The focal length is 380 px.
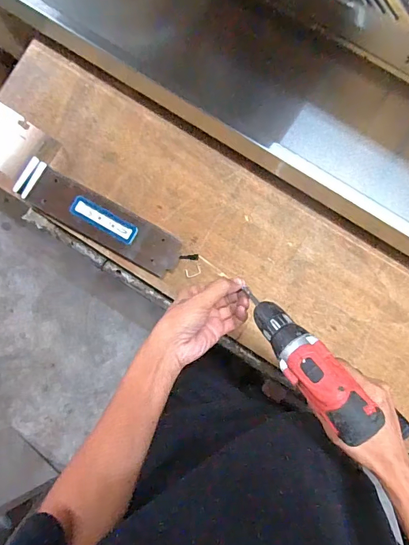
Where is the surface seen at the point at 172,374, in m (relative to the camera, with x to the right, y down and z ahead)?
(-0.037, 0.121, 0.447)

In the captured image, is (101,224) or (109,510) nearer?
(109,510)

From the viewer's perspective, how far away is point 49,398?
139.5cm

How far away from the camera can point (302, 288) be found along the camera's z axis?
64.8cm

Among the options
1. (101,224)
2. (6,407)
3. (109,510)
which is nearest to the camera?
(109,510)

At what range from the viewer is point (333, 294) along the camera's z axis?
2.109ft

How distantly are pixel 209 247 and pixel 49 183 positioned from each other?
290mm

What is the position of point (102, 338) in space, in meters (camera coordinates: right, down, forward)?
(-0.381, 0.250, 1.432)

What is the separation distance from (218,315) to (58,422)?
115.6 cm

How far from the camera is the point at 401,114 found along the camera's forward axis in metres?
0.717

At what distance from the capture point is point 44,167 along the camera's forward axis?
672 millimetres

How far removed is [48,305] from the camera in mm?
1440

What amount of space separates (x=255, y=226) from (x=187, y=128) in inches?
8.13

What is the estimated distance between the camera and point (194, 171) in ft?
2.237

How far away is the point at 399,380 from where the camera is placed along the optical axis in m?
0.614

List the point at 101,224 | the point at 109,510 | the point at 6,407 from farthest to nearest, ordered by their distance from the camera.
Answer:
the point at 6,407
the point at 101,224
the point at 109,510

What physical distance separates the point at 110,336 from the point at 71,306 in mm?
182

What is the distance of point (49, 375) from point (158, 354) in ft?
3.717

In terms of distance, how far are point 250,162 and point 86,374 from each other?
1.072 meters

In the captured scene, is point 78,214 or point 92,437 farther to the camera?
point 78,214

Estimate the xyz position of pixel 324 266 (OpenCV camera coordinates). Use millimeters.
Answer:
(205, -9, 648)

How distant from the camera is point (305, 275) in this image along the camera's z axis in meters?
0.650

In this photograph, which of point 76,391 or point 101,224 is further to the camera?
point 76,391
